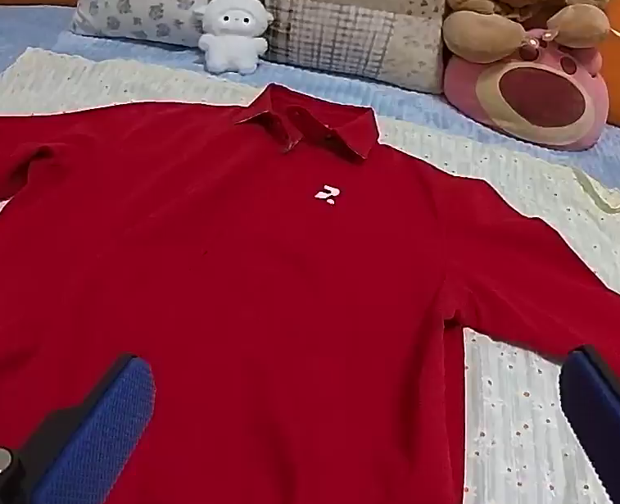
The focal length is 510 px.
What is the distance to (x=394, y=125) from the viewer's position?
2.472 feet

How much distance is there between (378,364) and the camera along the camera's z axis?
0.391 metres

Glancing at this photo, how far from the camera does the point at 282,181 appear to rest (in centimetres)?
56.6

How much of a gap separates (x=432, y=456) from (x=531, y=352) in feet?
0.553

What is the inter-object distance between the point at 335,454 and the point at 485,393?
0.140 metres

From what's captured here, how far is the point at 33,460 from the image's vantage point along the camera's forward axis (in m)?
0.073

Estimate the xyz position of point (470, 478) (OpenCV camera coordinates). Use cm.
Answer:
(10.9, 16.3, 31.8)

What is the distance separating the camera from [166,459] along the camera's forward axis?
0.299 meters

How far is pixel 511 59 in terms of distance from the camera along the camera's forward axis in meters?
0.778

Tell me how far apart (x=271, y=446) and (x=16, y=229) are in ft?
1.106

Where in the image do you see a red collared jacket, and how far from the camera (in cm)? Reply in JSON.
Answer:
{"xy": [237, 278], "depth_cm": 43.3}

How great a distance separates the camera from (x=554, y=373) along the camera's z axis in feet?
1.316

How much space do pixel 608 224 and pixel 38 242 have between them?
69.7 cm

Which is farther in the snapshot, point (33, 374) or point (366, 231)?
point (366, 231)

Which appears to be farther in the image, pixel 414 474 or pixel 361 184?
pixel 361 184

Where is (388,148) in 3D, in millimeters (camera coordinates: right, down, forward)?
(107, -141, 670)

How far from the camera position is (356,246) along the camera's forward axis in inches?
19.45

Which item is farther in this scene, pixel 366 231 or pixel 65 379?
pixel 366 231
